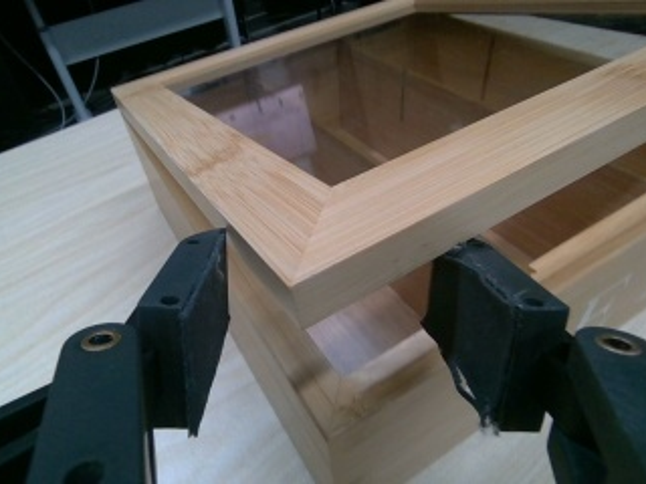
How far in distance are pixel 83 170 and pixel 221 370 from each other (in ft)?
0.804

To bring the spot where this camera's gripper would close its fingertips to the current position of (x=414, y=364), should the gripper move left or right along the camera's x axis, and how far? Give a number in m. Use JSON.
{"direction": "right", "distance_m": 0.020}

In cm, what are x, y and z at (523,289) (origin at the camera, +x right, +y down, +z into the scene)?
(3.4, 0.8, 7.8)

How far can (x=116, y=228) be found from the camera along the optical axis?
291mm

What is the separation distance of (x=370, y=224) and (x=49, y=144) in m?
0.414

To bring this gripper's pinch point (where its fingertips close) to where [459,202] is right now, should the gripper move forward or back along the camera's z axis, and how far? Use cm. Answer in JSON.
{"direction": "back", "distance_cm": 2.1}

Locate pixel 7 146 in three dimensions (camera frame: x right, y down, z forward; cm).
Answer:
(-129.9, -39.5, 170.4)

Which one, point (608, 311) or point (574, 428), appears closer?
point (574, 428)

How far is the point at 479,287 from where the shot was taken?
3.24 inches

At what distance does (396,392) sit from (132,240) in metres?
0.232

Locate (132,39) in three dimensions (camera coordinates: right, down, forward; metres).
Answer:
(-0.811, -0.863, 1.801)

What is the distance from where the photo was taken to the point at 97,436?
0.048 meters

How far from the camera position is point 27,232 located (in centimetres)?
29.7

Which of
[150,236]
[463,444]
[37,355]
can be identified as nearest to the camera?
[463,444]

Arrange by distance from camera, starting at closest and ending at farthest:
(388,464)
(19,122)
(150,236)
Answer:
1. (388,464)
2. (150,236)
3. (19,122)

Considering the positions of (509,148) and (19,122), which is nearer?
(509,148)

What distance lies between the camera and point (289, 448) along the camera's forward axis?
0.176 metres

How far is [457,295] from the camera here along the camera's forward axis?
0.295 feet

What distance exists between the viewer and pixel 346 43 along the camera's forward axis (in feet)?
0.995

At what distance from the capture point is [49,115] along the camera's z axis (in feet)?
6.179

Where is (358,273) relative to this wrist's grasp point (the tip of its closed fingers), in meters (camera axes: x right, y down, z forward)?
(0.005, -0.001, -0.027)

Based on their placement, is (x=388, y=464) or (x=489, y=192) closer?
(x=489, y=192)

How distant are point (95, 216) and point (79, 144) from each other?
0.419 feet

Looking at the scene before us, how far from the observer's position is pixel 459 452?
0.560ft

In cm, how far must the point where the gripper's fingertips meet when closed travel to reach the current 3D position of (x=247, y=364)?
10.9

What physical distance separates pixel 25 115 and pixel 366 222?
6.327 ft
